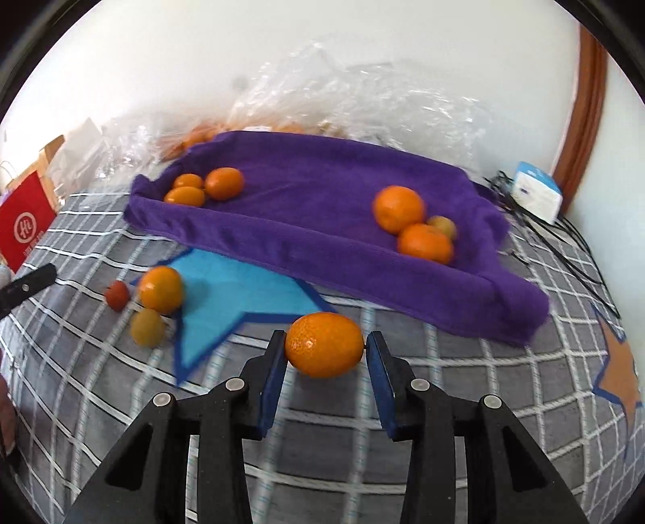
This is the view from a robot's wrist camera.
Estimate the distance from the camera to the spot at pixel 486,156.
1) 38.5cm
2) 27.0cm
1) 38.5cm
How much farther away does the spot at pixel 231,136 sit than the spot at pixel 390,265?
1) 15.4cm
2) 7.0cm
1) 15.4cm
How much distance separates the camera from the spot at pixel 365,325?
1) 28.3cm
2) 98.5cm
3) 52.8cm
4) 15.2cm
4) 15.2cm
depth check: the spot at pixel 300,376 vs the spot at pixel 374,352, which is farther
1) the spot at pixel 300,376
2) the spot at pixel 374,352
1) the spot at pixel 300,376
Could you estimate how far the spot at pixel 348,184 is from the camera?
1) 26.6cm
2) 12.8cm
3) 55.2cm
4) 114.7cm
1) 26.6cm
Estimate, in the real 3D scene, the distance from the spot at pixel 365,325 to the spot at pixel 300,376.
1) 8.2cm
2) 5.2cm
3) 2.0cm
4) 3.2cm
2) 5.2cm
